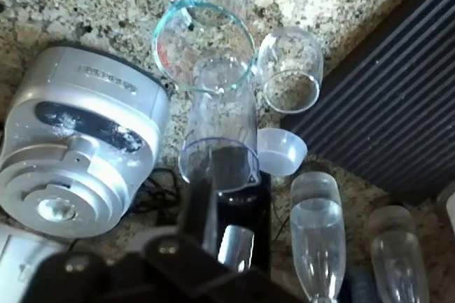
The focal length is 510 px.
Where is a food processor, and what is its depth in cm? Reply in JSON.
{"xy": [82, 143], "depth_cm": 65.8}
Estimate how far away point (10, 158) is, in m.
0.68
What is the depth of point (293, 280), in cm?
109.1
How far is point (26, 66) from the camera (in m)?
0.74
